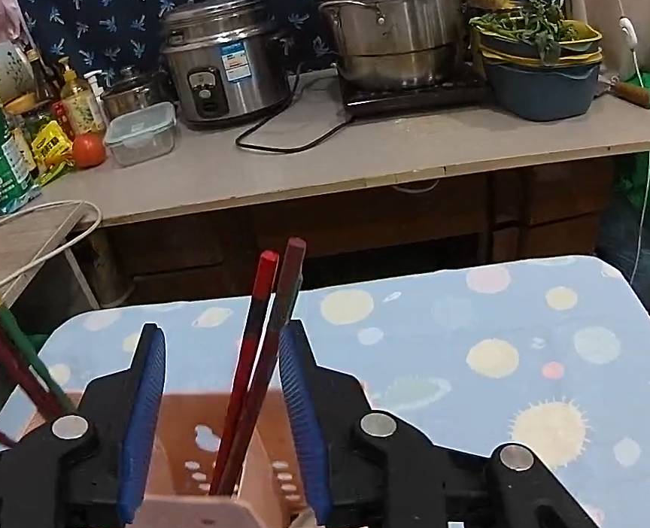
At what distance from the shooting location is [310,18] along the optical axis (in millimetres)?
1053

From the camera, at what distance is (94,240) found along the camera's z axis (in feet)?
2.666

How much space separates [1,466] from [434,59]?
2.803 ft

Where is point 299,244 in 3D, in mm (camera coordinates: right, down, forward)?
(-10, -8, 181)

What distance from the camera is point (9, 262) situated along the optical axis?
0.551 metres

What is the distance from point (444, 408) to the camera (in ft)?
1.181

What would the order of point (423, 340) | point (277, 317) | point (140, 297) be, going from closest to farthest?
point (277, 317)
point (423, 340)
point (140, 297)

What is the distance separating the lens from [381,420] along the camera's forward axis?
0.273 ft

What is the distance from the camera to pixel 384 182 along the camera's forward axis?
2.128ft

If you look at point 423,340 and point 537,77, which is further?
point 537,77

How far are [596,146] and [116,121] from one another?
0.938 metres

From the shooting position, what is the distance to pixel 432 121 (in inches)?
30.62

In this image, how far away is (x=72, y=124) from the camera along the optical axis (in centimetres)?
95.6

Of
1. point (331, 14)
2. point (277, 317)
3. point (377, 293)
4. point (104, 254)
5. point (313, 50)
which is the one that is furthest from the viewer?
point (313, 50)

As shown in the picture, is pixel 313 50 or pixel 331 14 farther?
pixel 313 50

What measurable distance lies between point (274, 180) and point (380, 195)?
0.185 meters

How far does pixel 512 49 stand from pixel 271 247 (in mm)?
536

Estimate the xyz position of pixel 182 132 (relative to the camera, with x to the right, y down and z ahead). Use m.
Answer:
(-0.305, -0.288, 0.953)

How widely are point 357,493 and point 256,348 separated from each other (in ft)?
0.451

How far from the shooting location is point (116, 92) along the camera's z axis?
3.248ft

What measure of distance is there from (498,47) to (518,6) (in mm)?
286

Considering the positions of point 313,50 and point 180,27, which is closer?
point 180,27

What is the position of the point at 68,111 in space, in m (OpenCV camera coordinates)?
(-0.602, -0.363, 0.946)
